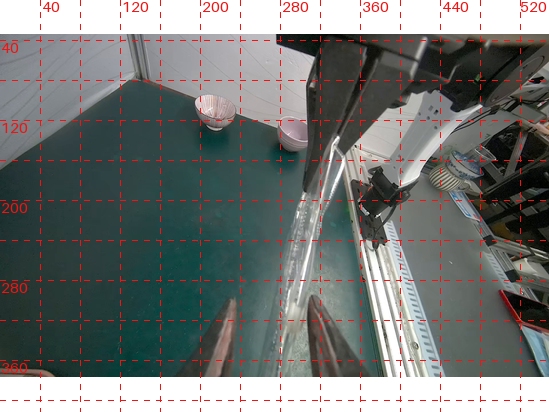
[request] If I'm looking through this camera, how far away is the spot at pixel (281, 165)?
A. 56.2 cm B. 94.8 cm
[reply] A
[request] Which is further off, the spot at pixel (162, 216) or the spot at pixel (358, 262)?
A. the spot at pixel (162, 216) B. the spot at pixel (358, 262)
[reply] B
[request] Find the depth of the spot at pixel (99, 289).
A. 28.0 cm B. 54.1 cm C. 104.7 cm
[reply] A
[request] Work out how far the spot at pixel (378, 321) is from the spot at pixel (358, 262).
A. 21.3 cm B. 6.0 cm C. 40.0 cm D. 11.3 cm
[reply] D
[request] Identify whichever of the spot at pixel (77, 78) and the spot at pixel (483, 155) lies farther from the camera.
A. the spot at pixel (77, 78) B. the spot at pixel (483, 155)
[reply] B
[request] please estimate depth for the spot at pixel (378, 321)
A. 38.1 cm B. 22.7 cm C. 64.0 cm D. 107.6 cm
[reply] A
